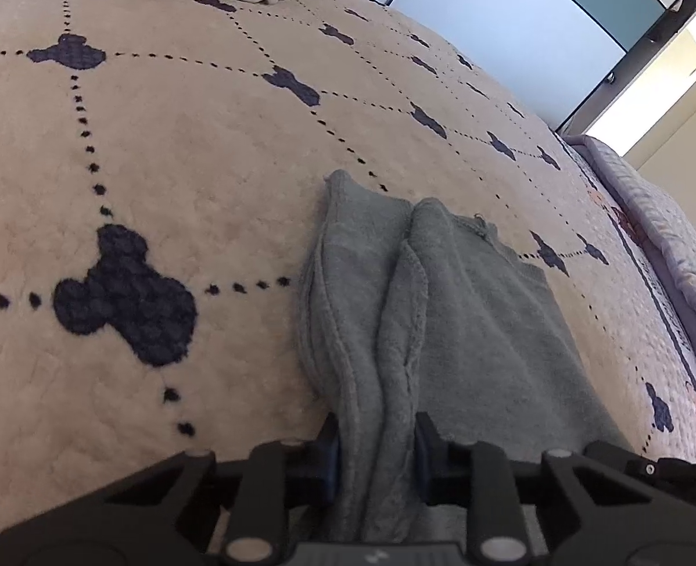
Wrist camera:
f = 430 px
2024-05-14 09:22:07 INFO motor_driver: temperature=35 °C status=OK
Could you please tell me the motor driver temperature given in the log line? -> It is 35 °C.
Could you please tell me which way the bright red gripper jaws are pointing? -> The gripper jaws are black, not red.
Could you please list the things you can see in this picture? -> A piece of grey fabric, a patterned beige cover with dark shapes and dotted lines, a rolled or folded pale fabric at the right, and a black gripper.
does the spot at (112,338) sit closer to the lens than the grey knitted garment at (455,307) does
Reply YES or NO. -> YES
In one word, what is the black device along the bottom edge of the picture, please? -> Gripper
